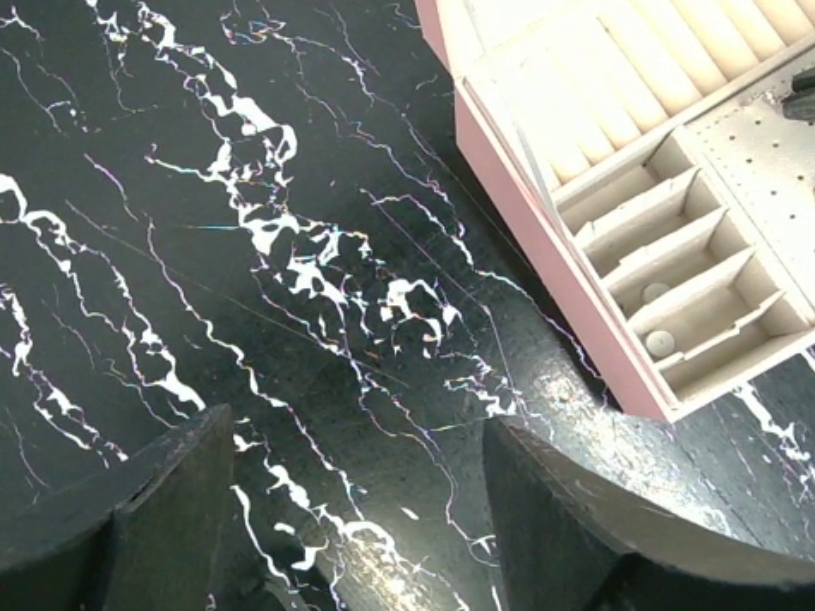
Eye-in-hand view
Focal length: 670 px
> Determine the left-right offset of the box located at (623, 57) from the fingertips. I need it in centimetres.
11.4 to the right
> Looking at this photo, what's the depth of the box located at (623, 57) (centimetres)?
29.2
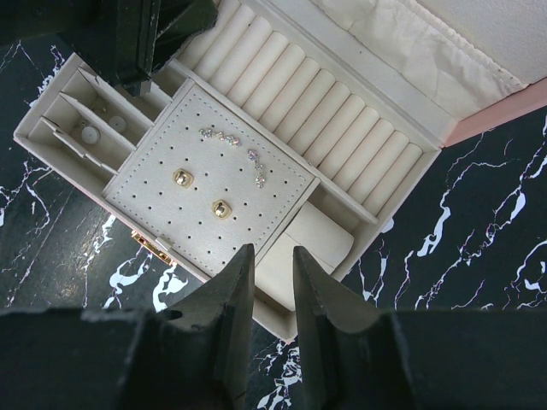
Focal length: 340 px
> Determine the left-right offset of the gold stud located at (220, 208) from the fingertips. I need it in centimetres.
3.5 to the left
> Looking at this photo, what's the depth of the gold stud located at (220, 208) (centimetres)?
22.3
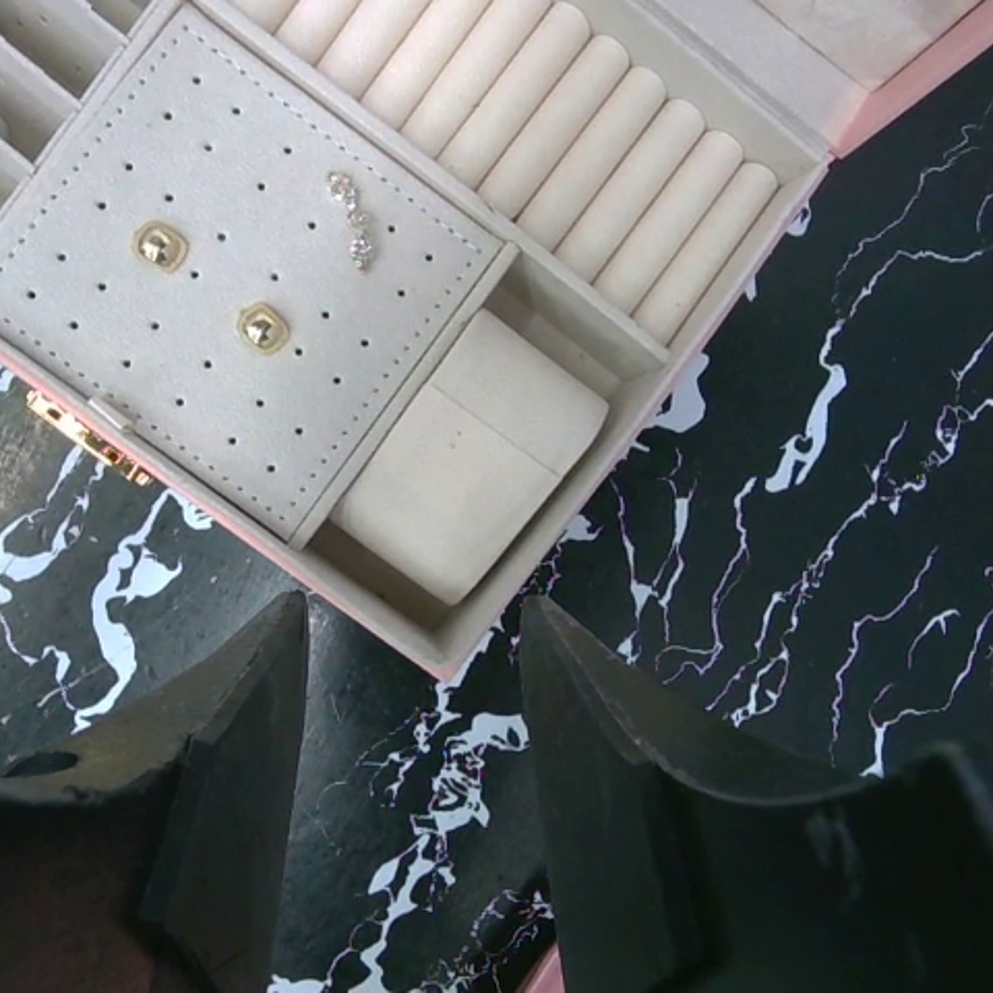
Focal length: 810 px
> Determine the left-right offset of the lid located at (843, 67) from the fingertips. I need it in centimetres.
11.1 to the right
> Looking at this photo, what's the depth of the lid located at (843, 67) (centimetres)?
20.7
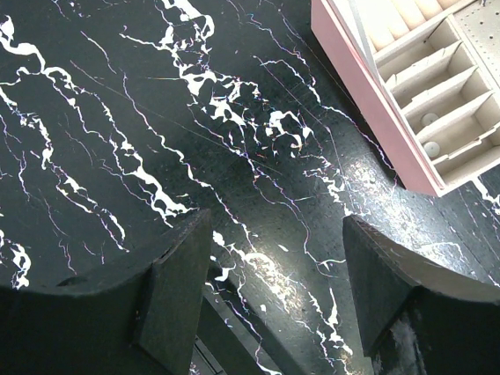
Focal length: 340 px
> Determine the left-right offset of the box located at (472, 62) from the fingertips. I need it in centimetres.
12.8 to the right
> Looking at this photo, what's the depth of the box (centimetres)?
22.8
